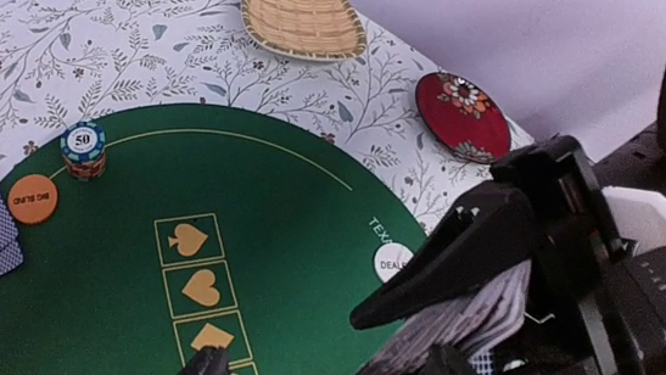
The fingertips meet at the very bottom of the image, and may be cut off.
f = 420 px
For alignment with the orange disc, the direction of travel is left.
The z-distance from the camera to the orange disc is 0.301 meters.
